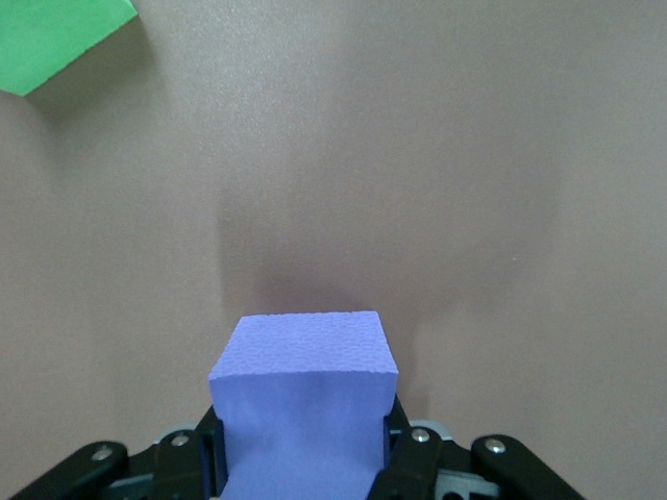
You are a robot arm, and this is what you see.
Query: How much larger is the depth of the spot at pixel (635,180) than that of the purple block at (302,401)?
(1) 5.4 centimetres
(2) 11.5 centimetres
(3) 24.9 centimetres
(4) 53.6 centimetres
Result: 1
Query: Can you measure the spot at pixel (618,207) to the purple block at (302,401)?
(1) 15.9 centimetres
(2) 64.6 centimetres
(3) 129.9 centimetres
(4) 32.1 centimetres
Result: 1
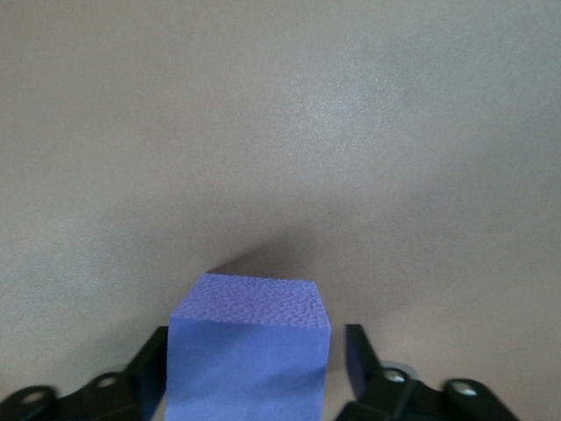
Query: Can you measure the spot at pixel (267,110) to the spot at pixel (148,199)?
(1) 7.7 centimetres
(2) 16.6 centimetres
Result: 1
